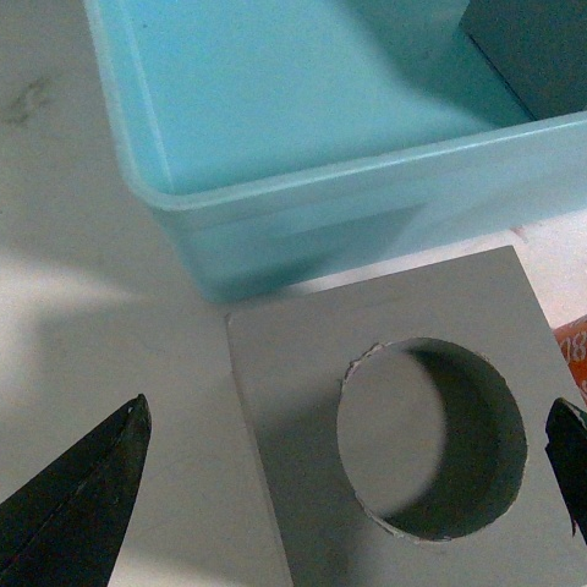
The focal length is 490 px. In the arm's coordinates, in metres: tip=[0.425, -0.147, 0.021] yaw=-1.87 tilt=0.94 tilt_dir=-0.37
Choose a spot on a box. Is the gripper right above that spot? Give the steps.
Box: pixel (310, 140)
Going straight down, the gripper lands at: (319, 421)
Error right in the picture: about 0.007 m
Error up in the picture: about 0.150 m
Picture right, in the arm's axes = (cos(yaw), sin(yaw)) = (cos(-1.87), sin(-1.87)) = (-0.295, -0.956)
Picture up, in the arm's axes = (-sin(yaw), cos(yaw)) = (0.956, -0.295)
Move = error right * picture right + error up * picture up = 0.007 * (-0.295, -0.956) + 0.150 * (0.956, -0.295) = (0.141, -0.051) m
Target = tip + move = (0.425, -0.147) + (0.141, -0.051) = (0.566, -0.198) m
Distance to move = sqrt(0.141^2 + (-0.051)^2) = 0.150 m
Lined up (within 0.02 m)? 0.150 >= 0.02, so no
